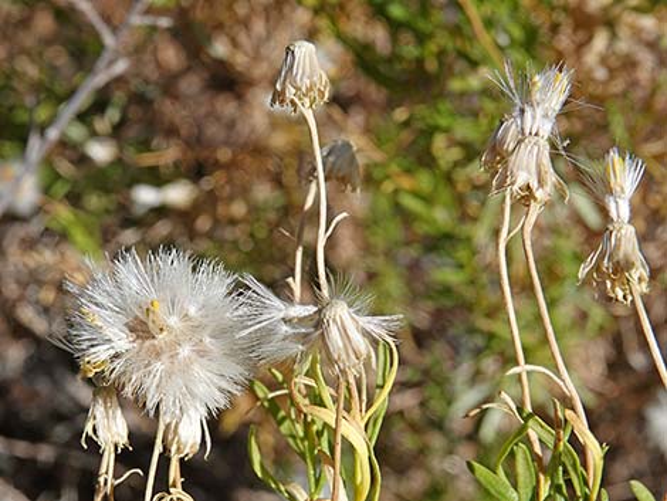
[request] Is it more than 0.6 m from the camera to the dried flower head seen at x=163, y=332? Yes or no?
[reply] No
